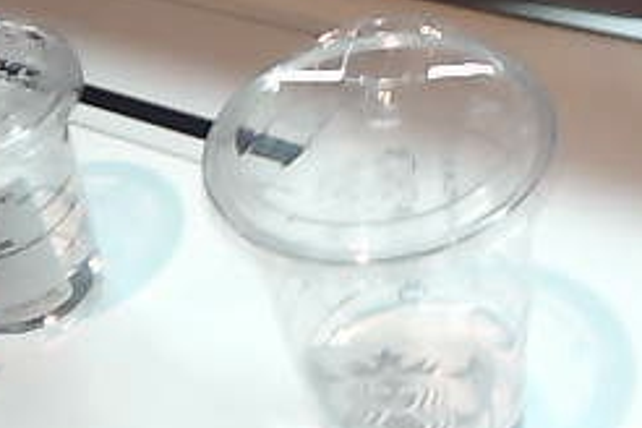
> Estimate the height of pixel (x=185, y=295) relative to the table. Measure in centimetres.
~0.0 centimetres
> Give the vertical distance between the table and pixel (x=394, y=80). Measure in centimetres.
~14.9 centimetres
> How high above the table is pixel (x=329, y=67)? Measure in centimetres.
~15.0 centimetres
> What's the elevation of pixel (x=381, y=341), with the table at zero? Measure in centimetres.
~10.5 centimetres
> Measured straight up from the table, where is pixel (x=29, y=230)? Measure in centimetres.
~5.3 centimetres
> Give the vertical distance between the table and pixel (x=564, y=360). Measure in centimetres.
~0.0 centimetres
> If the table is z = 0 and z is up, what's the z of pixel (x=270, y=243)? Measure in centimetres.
~14.1 centimetres
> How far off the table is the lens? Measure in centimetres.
~34.3 centimetres
